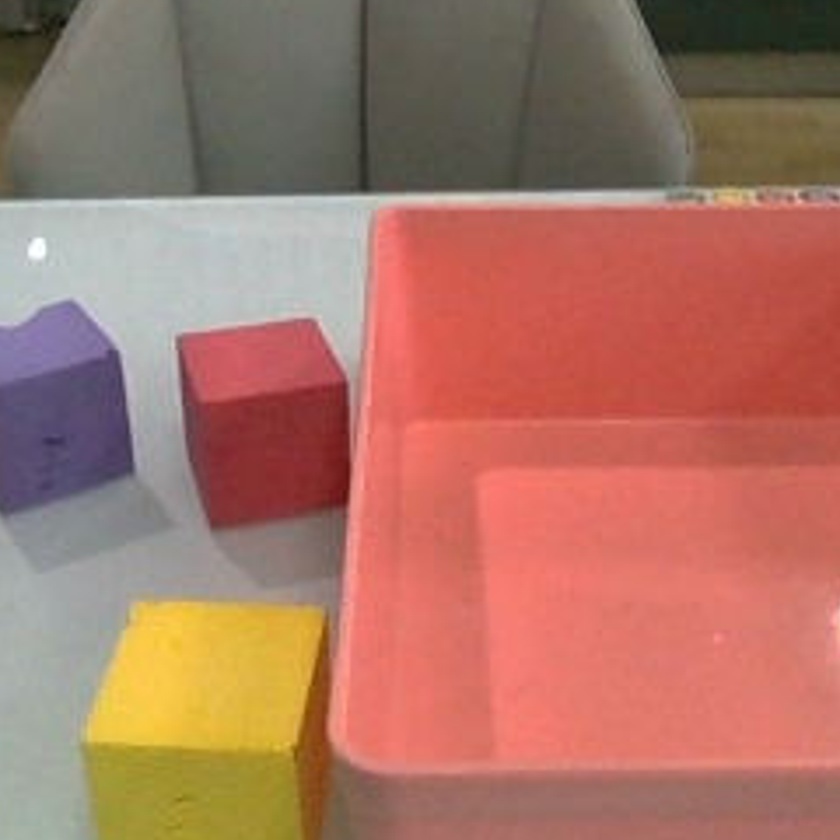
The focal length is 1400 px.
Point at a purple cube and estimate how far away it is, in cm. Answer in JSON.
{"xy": [40, 393], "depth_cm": 56.1}
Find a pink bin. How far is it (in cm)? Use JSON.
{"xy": [771, 561], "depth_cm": 54.1}
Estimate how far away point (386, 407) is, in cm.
52.5
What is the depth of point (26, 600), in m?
0.537
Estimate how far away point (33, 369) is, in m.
0.561
